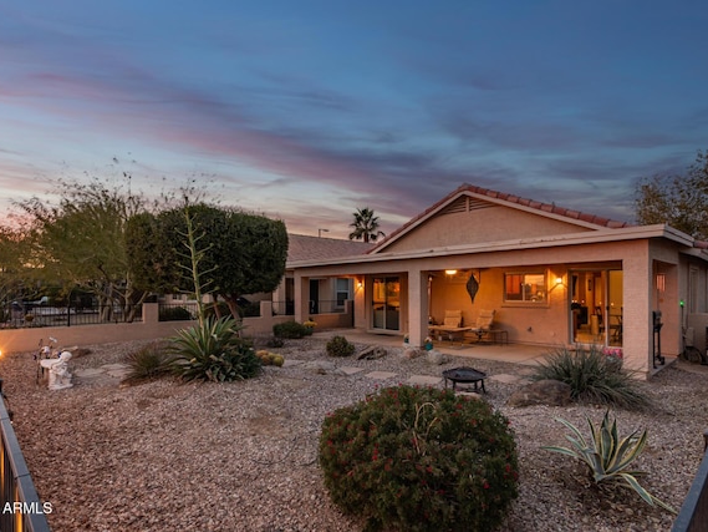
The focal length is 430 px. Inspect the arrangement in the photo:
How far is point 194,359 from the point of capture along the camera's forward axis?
7.98m

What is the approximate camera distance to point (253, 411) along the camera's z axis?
6295mm

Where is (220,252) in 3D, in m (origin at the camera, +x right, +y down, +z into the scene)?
(-4.06, -0.41, 13.11)

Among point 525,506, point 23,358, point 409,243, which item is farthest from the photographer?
point 409,243

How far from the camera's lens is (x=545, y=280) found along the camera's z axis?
13.2 metres

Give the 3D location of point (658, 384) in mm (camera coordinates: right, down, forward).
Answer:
(6274, 2434, 8660)

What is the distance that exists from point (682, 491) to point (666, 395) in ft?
15.3

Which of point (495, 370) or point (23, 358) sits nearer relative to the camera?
point (495, 370)

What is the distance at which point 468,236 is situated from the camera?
1443 cm

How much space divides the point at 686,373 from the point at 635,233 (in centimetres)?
388

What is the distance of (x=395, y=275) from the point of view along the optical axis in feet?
57.1

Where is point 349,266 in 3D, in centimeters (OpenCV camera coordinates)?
(-18, 0, 1576)

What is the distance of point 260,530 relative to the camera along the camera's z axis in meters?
3.45

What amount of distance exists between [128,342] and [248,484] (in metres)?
12.6

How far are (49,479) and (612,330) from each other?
46.3 feet

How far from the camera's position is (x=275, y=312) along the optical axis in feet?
74.8

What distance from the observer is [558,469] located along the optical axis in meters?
4.38

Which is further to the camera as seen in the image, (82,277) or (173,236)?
(82,277)

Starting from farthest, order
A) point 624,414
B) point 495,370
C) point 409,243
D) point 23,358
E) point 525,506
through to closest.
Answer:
point 409,243 > point 23,358 > point 495,370 > point 624,414 > point 525,506

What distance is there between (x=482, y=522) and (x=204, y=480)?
2.75m

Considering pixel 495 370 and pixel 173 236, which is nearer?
pixel 495 370

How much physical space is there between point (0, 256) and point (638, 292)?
22.3m

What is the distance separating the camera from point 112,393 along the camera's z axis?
777 cm
